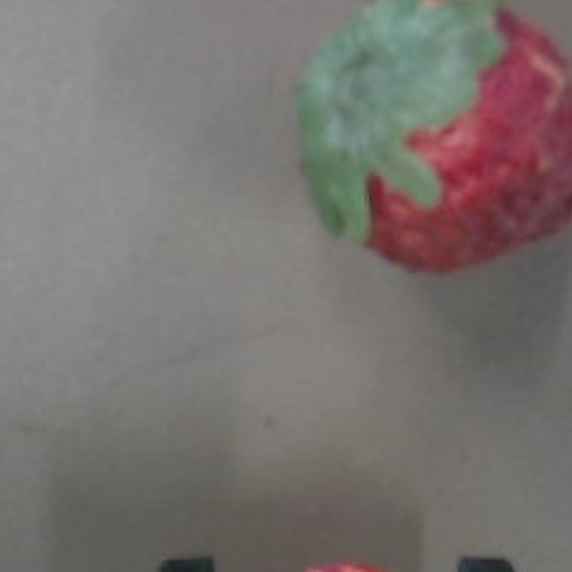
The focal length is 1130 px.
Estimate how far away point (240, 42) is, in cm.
13.9
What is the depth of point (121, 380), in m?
0.148
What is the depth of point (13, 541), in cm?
15.3
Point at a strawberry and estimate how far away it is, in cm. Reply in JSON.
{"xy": [440, 114], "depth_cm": 11.3}
